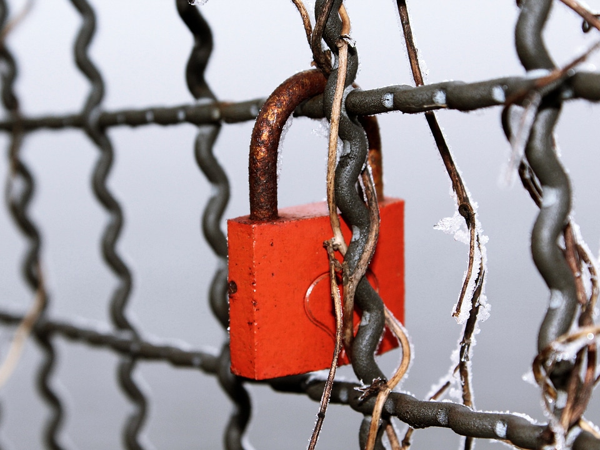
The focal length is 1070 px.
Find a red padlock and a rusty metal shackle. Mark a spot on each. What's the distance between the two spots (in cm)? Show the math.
Red padlock: pixel (295, 260), depth ≈ 21.9 cm
Rusty metal shackle: pixel (273, 135), depth ≈ 21.9 cm
Offset in the image plane ≈ 2.6 cm
Depth offset = 21.9 - 21.9 = 0.0 cm
Straight-line distance = √(offset in the image plane² + depth offset²) = √(2.6² + 0.0²) = 2.6 cm
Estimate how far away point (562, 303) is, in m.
0.187
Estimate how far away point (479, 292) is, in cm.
21.3
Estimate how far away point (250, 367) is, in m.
0.220
